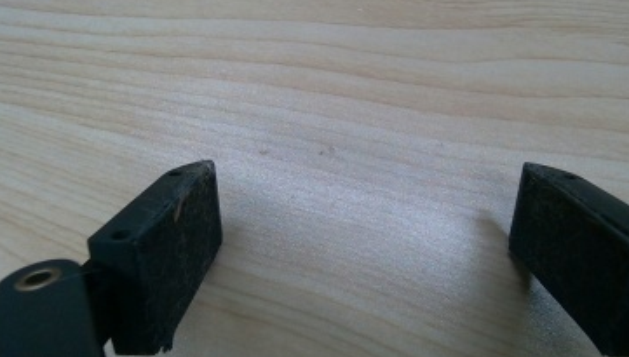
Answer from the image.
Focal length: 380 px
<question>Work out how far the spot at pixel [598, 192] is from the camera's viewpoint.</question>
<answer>2.9 in</answer>
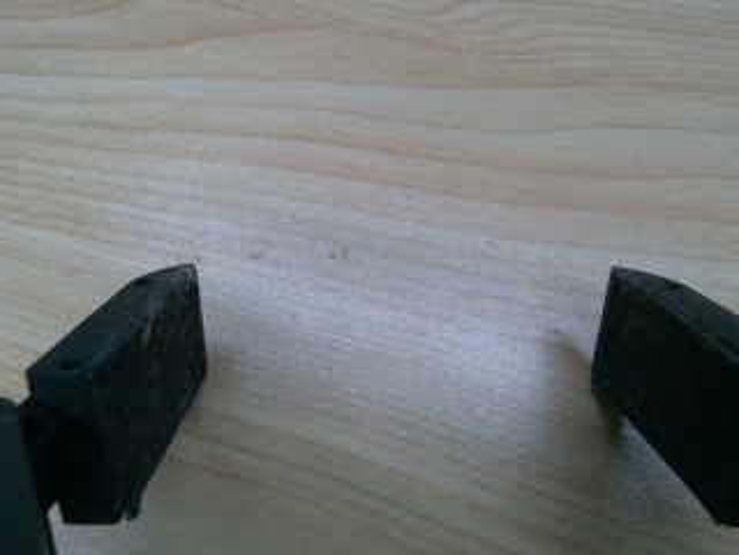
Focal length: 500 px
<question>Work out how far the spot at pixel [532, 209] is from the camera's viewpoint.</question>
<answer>4.9 in</answer>
